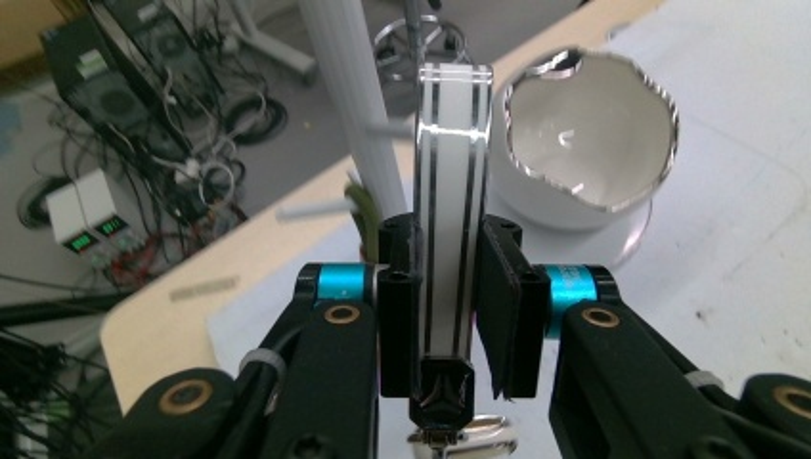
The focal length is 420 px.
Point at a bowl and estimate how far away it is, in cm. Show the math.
Position in the image: (584, 134)
Edges: (576, 228), (591, 53)
Size in pixels = √((591 − 576)² + (228 − 53)²) = 176 px
Physical size ≈ 13.2 cm
Distance from the camera = focal length × physical size / size in pixels = 420 × 13.2 / 176 = 31.5 cm
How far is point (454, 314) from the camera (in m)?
0.103
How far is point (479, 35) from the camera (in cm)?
156.4
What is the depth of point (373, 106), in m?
0.166
